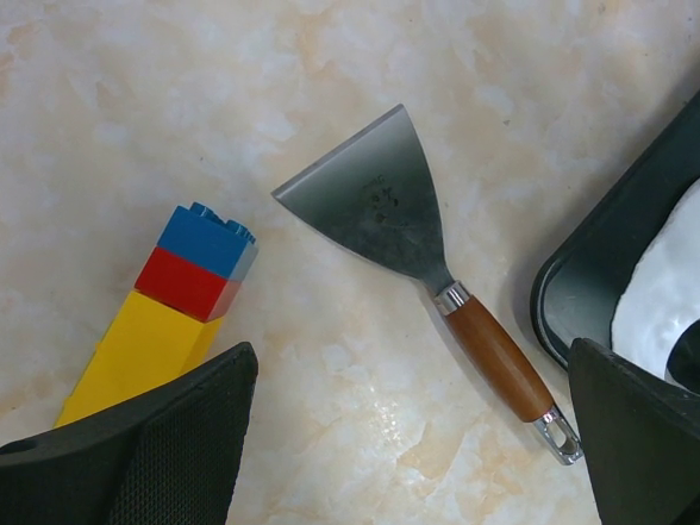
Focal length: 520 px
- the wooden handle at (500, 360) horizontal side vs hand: Right
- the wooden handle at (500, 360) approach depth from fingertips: 7 centimeters
